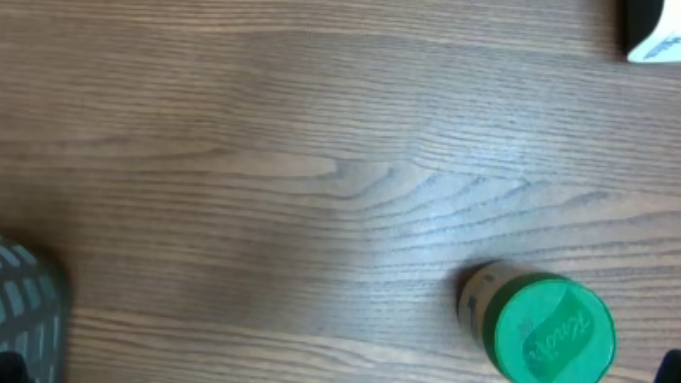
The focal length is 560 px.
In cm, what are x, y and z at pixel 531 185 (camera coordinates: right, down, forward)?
(13.1, -0.4, 39.2)

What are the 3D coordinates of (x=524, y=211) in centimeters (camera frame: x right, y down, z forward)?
(12.6, 1.4, 39.2)

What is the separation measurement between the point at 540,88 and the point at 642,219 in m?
0.113

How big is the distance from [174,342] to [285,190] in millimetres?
131

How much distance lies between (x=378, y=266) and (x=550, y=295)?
0.120 metres

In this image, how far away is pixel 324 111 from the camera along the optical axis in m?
0.389

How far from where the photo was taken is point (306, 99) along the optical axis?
38.9 centimetres

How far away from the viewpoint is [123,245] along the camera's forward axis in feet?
1.261

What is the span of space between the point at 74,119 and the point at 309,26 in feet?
0.584

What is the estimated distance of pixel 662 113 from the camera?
1.296 ft

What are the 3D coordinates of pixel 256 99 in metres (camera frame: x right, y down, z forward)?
(-0.059, -0.064, 0.388)

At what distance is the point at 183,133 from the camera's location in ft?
1.268

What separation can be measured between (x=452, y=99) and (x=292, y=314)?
0.608 feet

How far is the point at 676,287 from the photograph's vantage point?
15.50 inches

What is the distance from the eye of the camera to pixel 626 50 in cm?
39.3

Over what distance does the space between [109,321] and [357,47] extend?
25.8cm

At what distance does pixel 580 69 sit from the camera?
39.4 cm

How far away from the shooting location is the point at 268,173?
0.388 m
